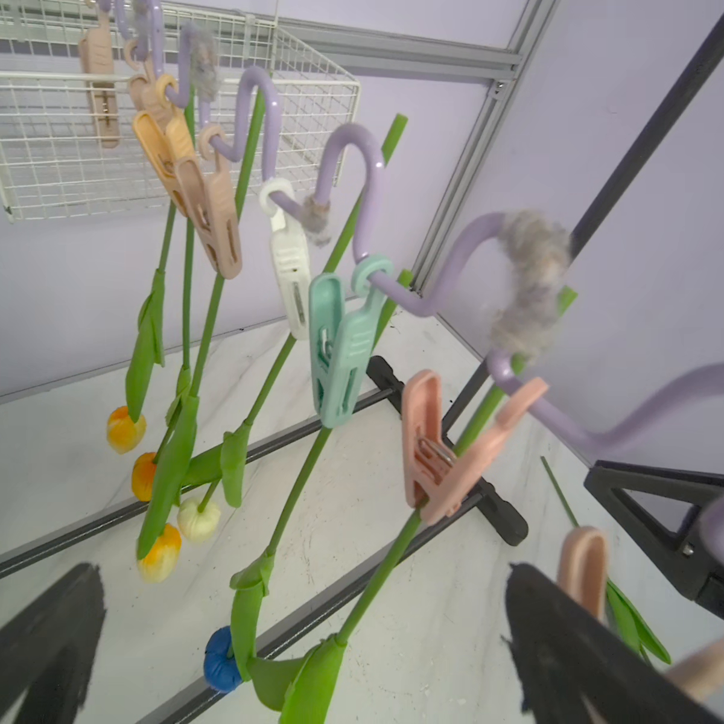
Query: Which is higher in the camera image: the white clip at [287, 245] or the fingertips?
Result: The white clip at [287, 245].
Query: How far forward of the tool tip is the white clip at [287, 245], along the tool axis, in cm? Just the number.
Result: 10.3
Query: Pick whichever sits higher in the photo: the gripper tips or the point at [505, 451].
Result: The point at [505, 451].
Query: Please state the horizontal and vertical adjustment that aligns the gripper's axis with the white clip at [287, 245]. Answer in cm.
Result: 0.8 left; 5.2 up
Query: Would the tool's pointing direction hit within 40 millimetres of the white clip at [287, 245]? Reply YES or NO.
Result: NO.
